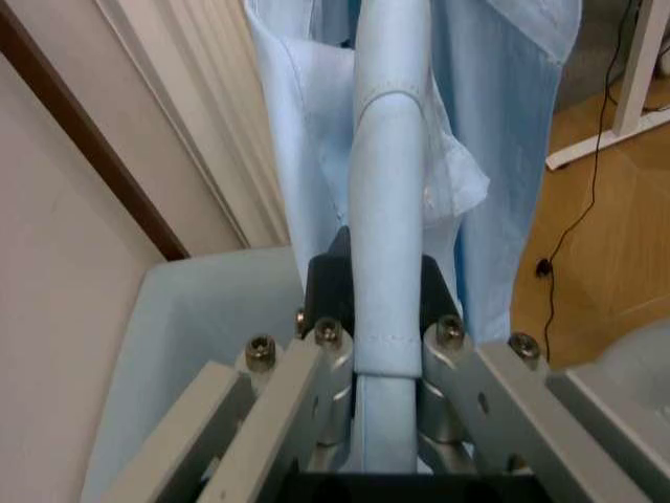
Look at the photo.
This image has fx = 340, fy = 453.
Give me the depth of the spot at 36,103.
64.2 cm
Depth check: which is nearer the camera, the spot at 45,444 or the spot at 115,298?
the spot at 45,444
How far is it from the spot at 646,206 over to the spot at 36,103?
178.3 cm
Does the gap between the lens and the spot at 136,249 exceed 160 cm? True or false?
false
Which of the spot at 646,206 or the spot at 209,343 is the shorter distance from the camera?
the spot at 209,343
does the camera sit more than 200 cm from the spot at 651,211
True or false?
false
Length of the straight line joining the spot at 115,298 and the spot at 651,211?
166.5 cm
